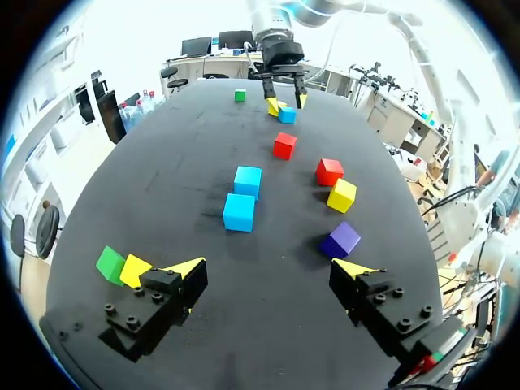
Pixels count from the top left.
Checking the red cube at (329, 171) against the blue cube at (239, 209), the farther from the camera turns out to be the red cube.
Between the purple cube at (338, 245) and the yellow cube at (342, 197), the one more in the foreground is the purple cube.
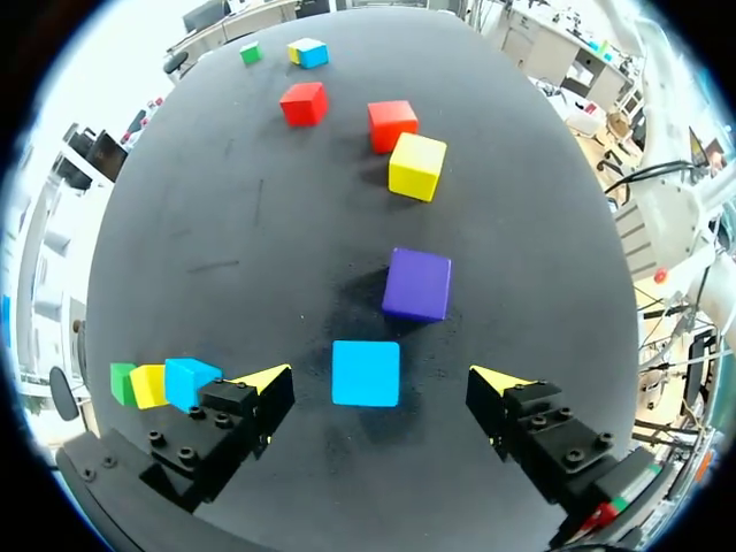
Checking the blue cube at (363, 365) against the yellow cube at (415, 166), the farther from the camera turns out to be the yellow cube.
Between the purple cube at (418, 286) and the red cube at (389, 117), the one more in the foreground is the purple cube.
